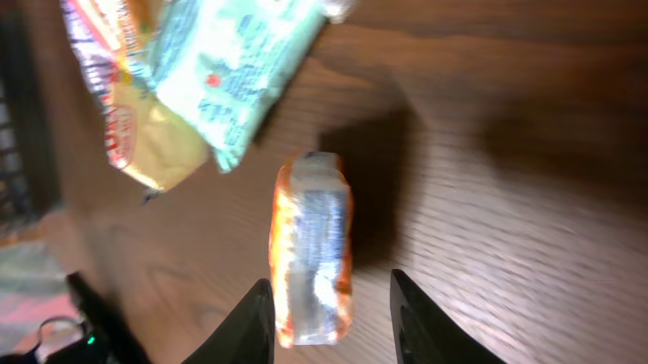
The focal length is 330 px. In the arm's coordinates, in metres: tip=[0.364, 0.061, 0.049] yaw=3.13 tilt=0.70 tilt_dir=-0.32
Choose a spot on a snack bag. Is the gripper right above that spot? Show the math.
Snack bag: at (309, 257)
Spot straight below the gripper: (413, 235)
Error right in the picture ≈ -0.016 m
Error up in the picture ≈ 0.004 m
Picture right, in the arm's axes = (cos(yaw), sin(yaw)) = (cos(3.13), sin(3.13)) = (-1.000, 0.012)
Picture up, in the arm's axes = (-sin(yaw), cos(yaw)) = (-0.012, -1.000)
Move = error right · picture right + error up · picture up = -0.016 · (-1.000, 0.012) + 0.004 · (-0.012, -1.000) = (0.016, -0.004) m
Target = tip + move = (0.364, 0.061) + (0.016, -0.004) = (0.380, 0.057) m
Length of the move = √(0.016² + (-0.004)²) = 0.016 m
Lined up (within 0.02 m)? 0.016 < 0.02, so yes
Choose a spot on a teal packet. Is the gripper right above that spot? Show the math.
Teal packet: at (228, 50)
Spot straight below the gripper: (413, 235)
Error right in the picture ≈ -0.080 m
Error up in the picture ≈ 0.079 m
Picture right, in the arm's axes = (cos(yaw), sin(yaw)) = (cos(3.13), sin(3.13)) = (-1.000, 0.012)
Picture up, in the arm's axes = (-sin(yaw), cos(yaw)) = (-0.012, -1.000)
Move = error right · picture right + error up · picture up = -0.080 · (-1.000, 0.012) + 0.079 · (-0.012, -1.000) = (0.079, -0.080) m
Target = tip + move = (0.364, 0.061) + (0.079, -0.080) = (0.443, -0.019) m
Length of the move = √(0.079² + (-0.080)²) = 0.112 m
Lined up (within 0.02 m)? 0.112 ≥ 0.02, so no
